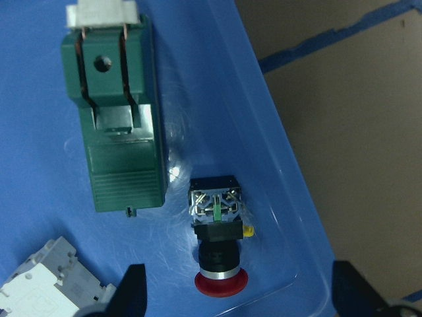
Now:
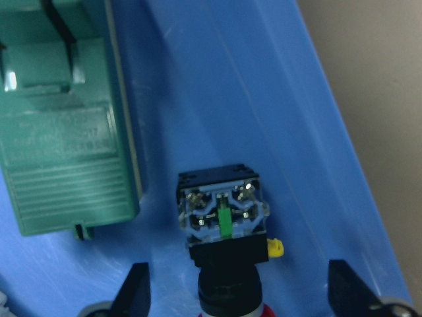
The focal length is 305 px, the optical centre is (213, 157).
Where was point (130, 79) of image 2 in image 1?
[164, 118]
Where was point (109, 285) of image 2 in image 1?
[141, 248]
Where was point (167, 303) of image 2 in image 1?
[177, 263]
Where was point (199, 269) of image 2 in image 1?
[199, 240]
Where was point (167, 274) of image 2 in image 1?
[179, 243]
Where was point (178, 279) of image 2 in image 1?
[186, 247]
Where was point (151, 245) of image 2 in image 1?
[170, 224]
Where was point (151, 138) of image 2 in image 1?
[174, 155]
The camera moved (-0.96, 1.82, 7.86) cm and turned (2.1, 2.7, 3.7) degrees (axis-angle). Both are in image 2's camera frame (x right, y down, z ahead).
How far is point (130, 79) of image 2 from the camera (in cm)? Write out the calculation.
Same point in image 1: (164, 118)
Lens distortion: small
Corrected for the turn = (164, 118) rotated by (-2.1, -2.7, -3.7) degrees = (147, 133)
Disparity in y = 133 - 79 = 54 px
Pixels from centre = 133 - 157 = -24 px
Depth = (focal length × move down - pixels from centre × move ahead) / disparity = (305 × 1.82 - (-24) × 7.86) / 54 = (555.1 - (-188.64)) / 54 = 743.74 / 54 = 13.8 cm
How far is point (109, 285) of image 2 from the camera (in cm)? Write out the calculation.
Same point in image 1: (141, 248)
Lens distortion: small
Corrected for the turn = (141, 248) rotated by (-2.1, -2.7, -3.7) degrees = (131, 267)
Disparity in x = 131 - 109 = 22 px
Pixels from centre = 131 - 213 = -82 px
Depth = (focal length × move right - pixels from centre × move ahead) / disparity = (305 × (-0.96) - (-82) × 7.86) / 22 = (-292.8 - (-644.52)) / 22 = 351.72 / 22 = 16.0 cm
